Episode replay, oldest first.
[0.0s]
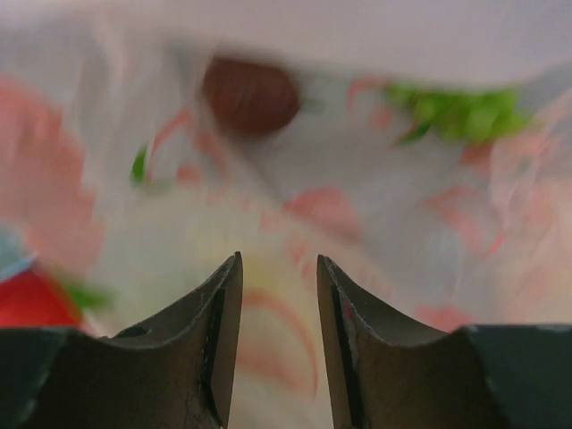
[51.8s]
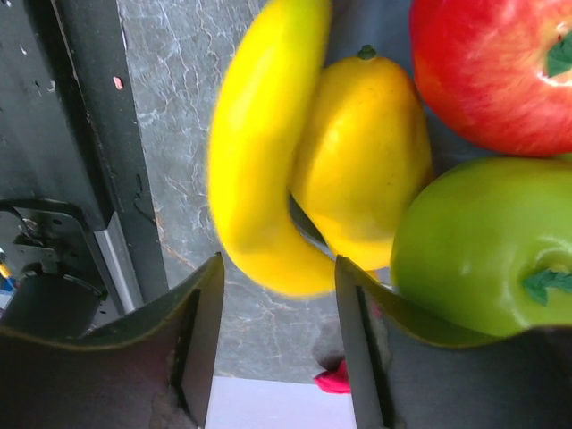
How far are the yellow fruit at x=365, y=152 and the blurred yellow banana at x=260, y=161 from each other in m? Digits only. 0.037
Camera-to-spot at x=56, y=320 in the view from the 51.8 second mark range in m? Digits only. 0.258
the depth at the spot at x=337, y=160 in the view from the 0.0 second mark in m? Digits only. 0.278
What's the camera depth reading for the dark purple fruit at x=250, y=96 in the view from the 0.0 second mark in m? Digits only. 0.247
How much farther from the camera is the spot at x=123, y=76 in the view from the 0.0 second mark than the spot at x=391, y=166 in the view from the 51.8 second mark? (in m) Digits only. 0.119
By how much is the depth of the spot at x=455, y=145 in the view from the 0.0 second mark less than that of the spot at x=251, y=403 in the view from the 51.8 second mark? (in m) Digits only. 0.233
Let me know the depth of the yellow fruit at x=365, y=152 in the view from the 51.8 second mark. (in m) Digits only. 0.121
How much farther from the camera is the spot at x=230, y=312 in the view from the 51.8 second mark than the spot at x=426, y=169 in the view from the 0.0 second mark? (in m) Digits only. 0.062
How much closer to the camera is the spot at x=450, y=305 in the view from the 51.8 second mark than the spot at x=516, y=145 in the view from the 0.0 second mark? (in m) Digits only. 0.211
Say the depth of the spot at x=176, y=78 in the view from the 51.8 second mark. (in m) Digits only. 0.167
